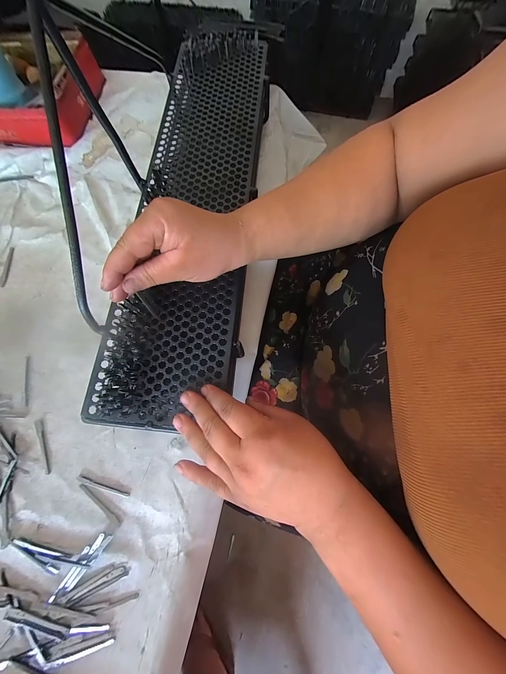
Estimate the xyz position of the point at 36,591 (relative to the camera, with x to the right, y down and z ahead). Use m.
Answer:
(-0.233, 0.275, 0.260)

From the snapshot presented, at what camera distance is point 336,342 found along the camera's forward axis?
27.6cm

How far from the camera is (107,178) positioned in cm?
41.3

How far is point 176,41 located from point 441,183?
149.2 centimetres

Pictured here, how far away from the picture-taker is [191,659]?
1.884 feet

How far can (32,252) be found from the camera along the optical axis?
1.210 feet

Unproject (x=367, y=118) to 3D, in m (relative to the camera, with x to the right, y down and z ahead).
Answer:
(0.566, -1.080, 1.188)

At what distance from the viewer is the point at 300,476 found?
181 mm

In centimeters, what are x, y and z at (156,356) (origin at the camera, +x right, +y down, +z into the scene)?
(-10.5, 2.1, 26.3)

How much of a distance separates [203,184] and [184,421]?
0.982 feet

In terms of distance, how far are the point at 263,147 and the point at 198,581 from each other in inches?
24.96

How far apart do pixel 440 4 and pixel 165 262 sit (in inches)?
63.35

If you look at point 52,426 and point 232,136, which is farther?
point 232,136

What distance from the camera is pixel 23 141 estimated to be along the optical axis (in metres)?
0.42

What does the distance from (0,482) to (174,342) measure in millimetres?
278

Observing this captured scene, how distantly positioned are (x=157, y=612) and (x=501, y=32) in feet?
4.94

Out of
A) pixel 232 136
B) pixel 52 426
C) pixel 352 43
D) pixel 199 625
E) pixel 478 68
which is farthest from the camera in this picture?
pixel 352 43

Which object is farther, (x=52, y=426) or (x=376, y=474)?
(x=52, y=426)

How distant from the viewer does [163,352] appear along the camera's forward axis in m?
0.26

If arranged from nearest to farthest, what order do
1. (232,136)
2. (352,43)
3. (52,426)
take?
(52,426) < (232,136) < (352,43)

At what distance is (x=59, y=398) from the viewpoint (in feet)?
1.04

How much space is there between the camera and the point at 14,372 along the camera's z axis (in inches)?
12.82

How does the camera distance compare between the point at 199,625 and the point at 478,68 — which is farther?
the point at 199,625
